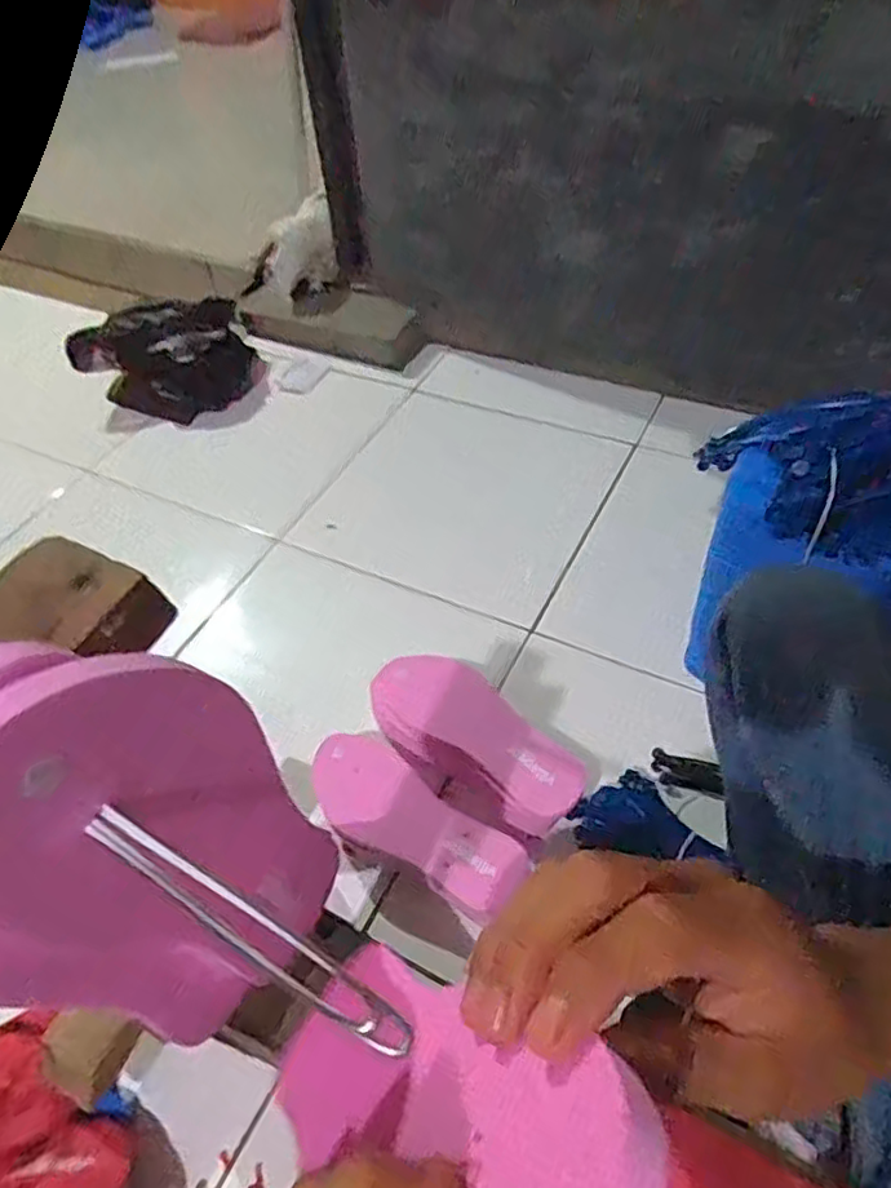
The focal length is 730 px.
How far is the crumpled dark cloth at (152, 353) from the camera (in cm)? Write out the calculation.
Edges: (67, 361), (262, 362)
Real size ~ 34.7 cm
Size in pixels = sqrt((262 - 67)**2 + (362 - 361)**2) = 195 px
Distance = focal length * real size / size in pixels = 730 * 34.7 / 195 = 129.9 cm
